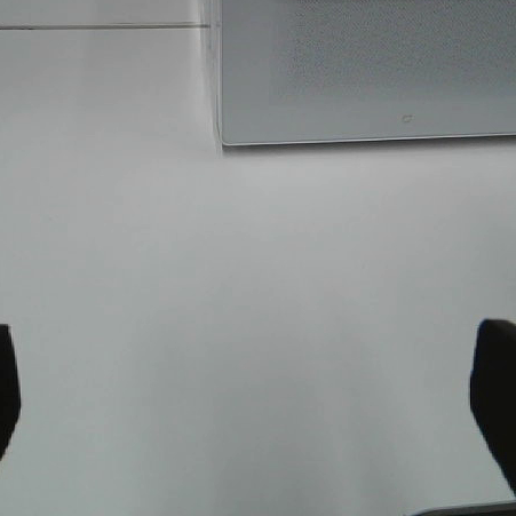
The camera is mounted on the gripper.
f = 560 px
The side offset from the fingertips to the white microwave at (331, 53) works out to 0.072 metres to the right.
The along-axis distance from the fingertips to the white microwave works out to 0.370 metres.
